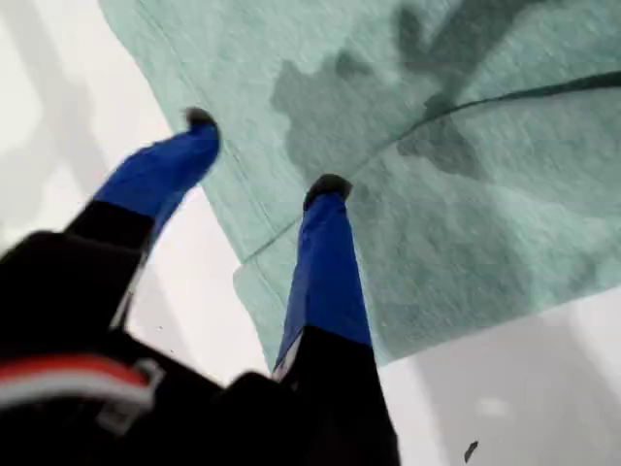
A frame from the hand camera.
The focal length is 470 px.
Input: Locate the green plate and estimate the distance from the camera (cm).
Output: I don't see a green plate.
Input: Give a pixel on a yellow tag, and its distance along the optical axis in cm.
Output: This photo doesn't show any yellow tag.
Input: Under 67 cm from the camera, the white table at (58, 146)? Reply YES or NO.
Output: YES.
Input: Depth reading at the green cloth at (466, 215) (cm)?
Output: It's about 17.9 cm away.
